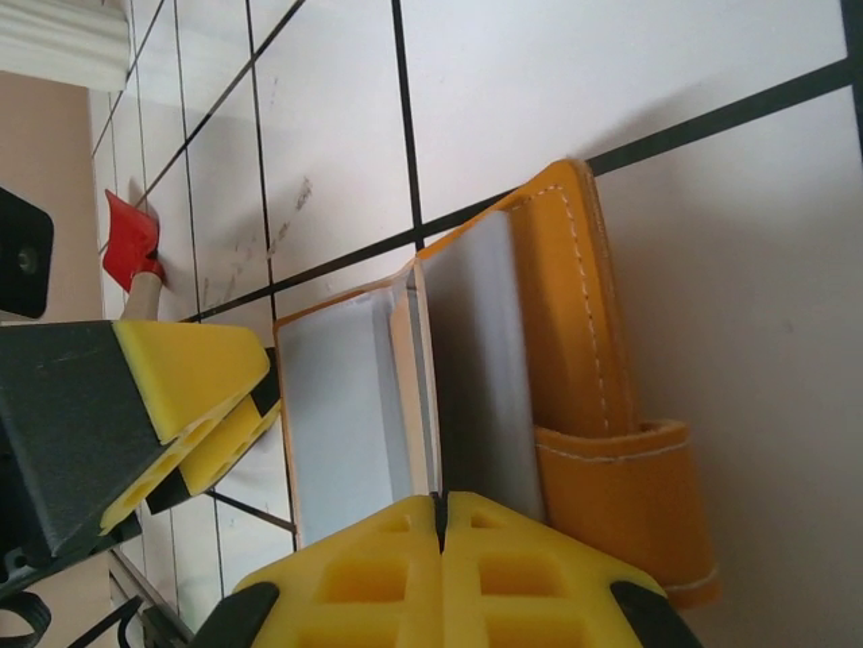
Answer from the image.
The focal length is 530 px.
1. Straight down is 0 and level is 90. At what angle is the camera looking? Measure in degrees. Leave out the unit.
50
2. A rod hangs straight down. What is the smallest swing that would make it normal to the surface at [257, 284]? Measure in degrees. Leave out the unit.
0
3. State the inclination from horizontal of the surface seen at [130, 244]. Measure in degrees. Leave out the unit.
8
